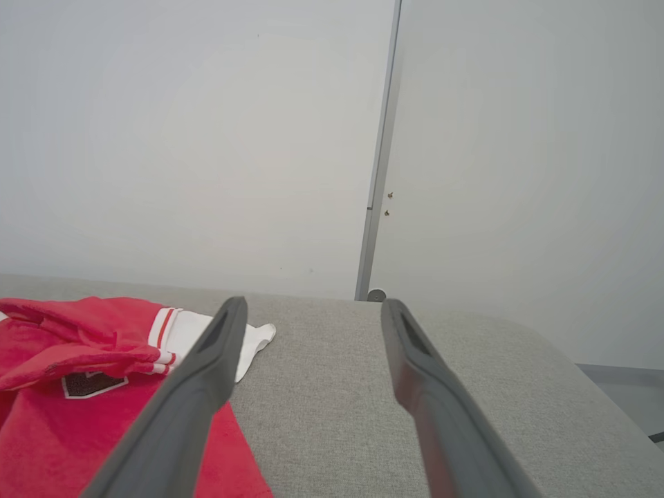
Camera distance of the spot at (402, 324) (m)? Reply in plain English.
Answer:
Seen from the camera, the spot at (402, 324) lies at a depth of 0.092 m.
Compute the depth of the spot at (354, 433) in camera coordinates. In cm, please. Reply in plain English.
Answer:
The distance between the lens and the spot at (354, 433) is 27.0 cm.
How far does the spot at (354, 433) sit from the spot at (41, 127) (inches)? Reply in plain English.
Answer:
Measured in 3D, the distance from the spot at (41, 127) to the spot at (354, 433) is 27.2 in.
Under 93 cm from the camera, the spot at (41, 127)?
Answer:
yes
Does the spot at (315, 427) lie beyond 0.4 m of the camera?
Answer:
no
